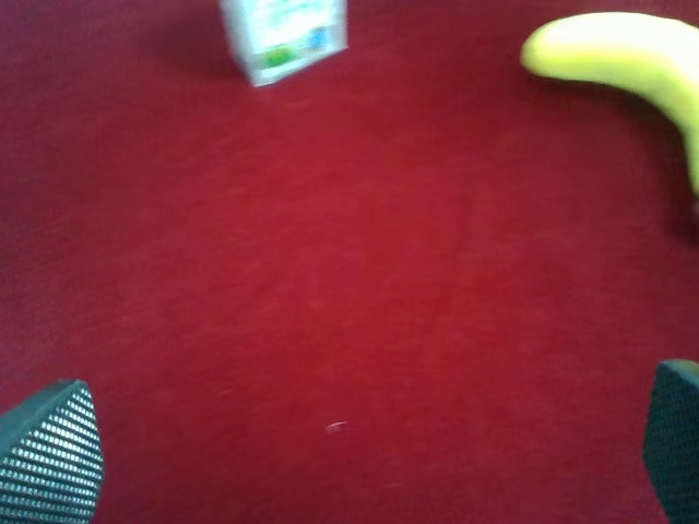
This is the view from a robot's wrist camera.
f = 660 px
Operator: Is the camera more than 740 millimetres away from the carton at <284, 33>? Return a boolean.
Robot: false
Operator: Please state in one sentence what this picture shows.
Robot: The picture shows a red surface with a yellow banana and a partly visible white package on it, seen between the dark textured tips of a gripper.
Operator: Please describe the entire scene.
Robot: A deep red surface fills most of the view, with a white package bearing green and blue markings at the top and a curved yellow banana at the upper right, both cut off by the frame. Dark gripper fingertips appear at the lower left and lower right, the left one showing a dotted texture. The middle of the surface is largely empty apart from a small pale mark, and the image is somewhat blurry.
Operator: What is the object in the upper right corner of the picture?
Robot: A yellow banana.
